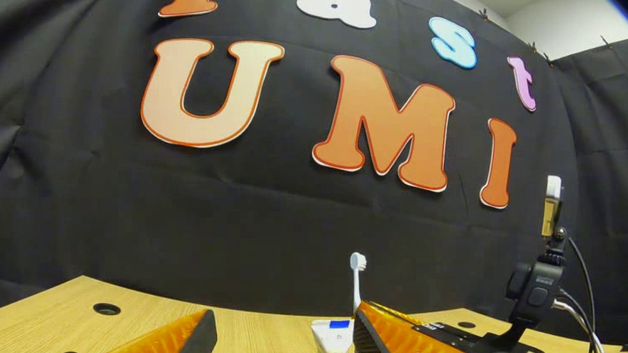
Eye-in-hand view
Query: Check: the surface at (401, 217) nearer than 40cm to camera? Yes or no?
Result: no
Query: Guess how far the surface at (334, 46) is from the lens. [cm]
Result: Its depth is about 65.8cm.
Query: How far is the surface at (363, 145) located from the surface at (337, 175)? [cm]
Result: Best guess: 10.2cm.
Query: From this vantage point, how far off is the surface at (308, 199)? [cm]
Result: Looks like 60.1cm.
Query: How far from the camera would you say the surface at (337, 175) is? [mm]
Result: The depth is 618mm.
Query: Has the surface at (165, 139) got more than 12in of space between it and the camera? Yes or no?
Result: yes
